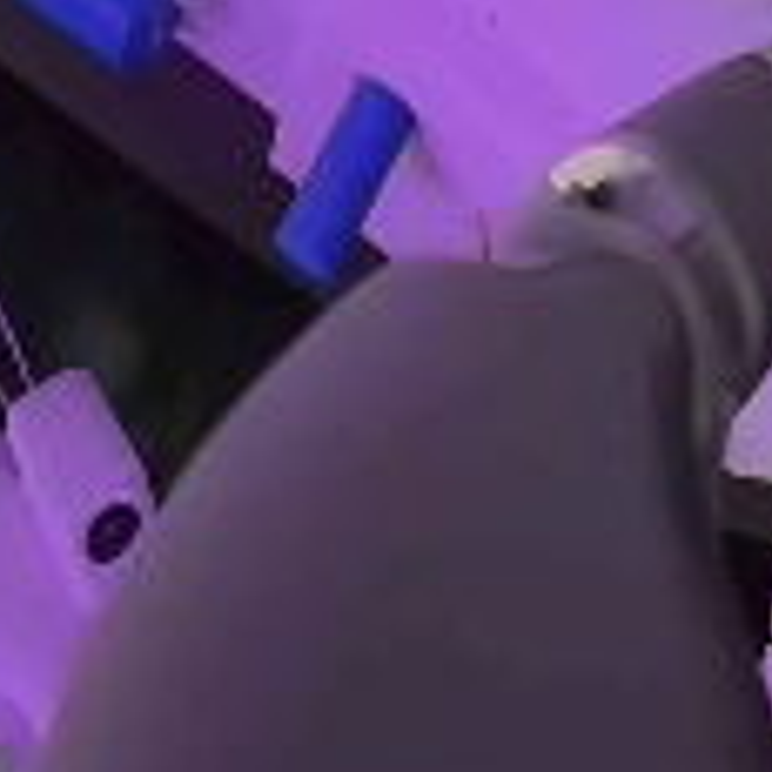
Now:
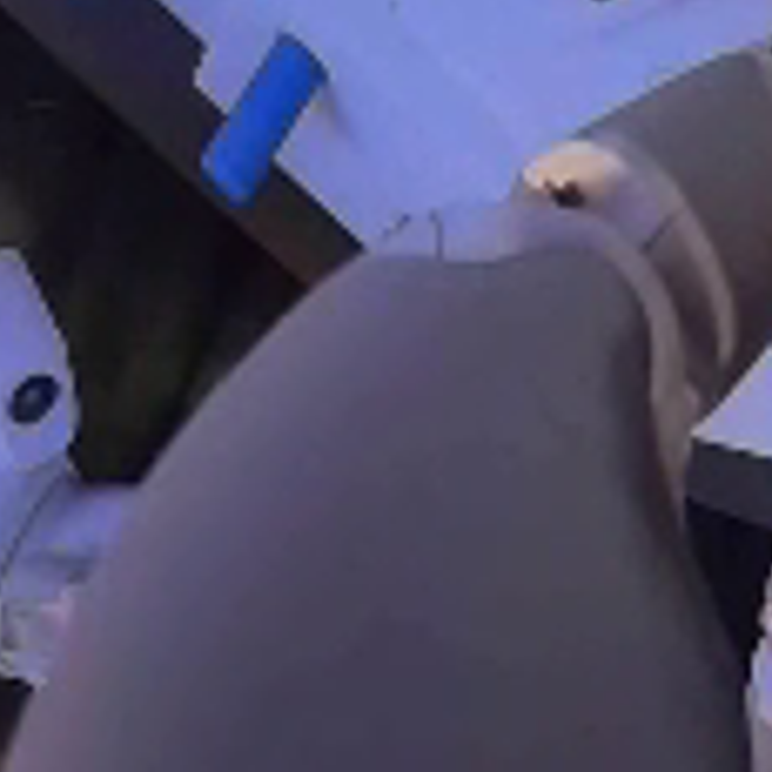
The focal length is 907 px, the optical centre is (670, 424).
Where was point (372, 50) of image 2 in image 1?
[468, 77]
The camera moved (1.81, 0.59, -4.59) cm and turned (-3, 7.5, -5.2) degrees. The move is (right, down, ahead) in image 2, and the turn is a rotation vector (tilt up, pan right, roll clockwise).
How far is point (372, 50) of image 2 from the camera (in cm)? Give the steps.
In image 1: (468, 77)
Lens distortion: too large to triangulate
Depth by eye ≈ 21.1 cm
